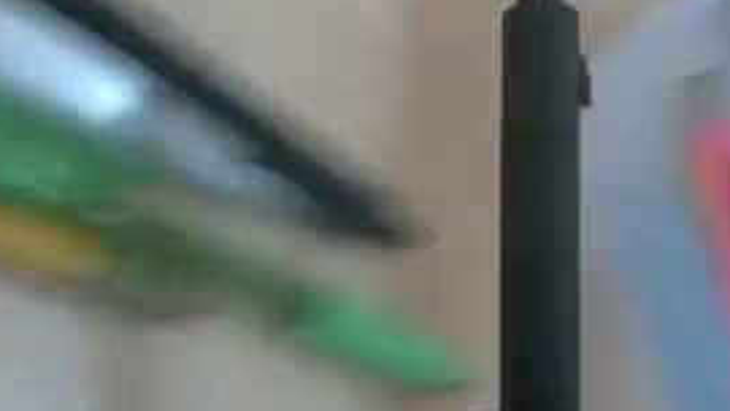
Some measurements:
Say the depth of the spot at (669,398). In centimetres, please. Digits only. 23
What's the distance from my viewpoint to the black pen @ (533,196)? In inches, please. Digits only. 4
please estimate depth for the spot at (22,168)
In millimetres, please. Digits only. 134
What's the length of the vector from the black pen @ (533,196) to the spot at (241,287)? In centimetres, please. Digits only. 6
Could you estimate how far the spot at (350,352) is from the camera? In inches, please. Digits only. 6
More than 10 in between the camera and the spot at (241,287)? No.
